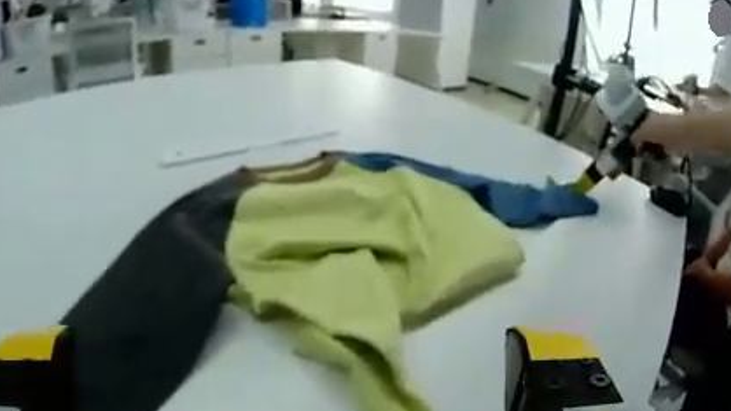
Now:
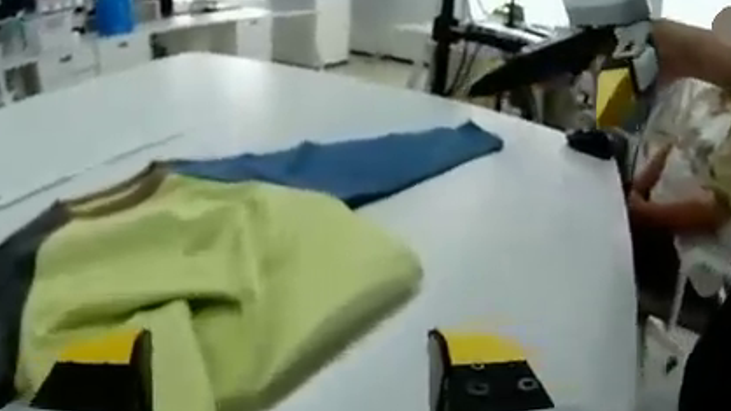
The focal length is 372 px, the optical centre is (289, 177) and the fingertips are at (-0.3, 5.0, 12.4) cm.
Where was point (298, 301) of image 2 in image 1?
[446, 261]
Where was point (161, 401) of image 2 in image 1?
[365, 304]
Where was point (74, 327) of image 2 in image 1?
[276, 259]
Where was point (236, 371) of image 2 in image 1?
[409, 296]
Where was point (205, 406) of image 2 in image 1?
[395, 311]
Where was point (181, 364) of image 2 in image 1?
[374, 285]
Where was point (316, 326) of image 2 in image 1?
[458, 279]
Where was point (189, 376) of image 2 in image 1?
[384, 292]
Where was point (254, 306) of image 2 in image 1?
[424, 259]
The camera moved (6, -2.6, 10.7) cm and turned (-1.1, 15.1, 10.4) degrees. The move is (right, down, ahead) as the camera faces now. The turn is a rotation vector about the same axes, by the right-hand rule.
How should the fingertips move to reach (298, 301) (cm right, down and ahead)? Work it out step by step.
Match in image 1: (446, 261)
Lens distortion: significant, but it mostly cancels in the depth
With the camera's turn undone = (446, 261) rotated by (1.1, -15.1, -10.4) degrees = (351, 229)
Shift in y = 229 - 301 = -72 px
Pixels from centre = 229 - 177 = 52 px
Depth = (focal length * move down - pixels from centre * move ahead) / shift = (372 * (-2.6) - 52 * 10.7) / (-72) = (-967.2 - 556.4) / (-72) = -1523.6 / (-72) = 21.2 cm
Right of the camera ≈ 0.5 cm
Down from the camera ≈ 7.3 cm
From the fingertips = (right, down, depth) - fingertips = (0.5, 7.3, 21.2) - (-0.3, 5.0, 12.4) = (0.8, 2.3, 8.8) cm
Would closing now pinch that exact spot? no
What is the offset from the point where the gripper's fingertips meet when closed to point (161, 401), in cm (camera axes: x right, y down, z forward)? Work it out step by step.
Match in image 1: (365, 304)
Lens distortion: too large to triangulate
Depth by eye ≈ 14.0 cm
Right of the camera ≈ -5.8 cm
Down from the camera ≈ 10.2 cm
From the fingertips = (right, down, depth) - fingertips = (-5.8, 10.2, 14.0) - (-0.3, 5.0, 12.4) = (-5.5, 5.2, 1.6) cm
Would closing now pinch that exact spot? no
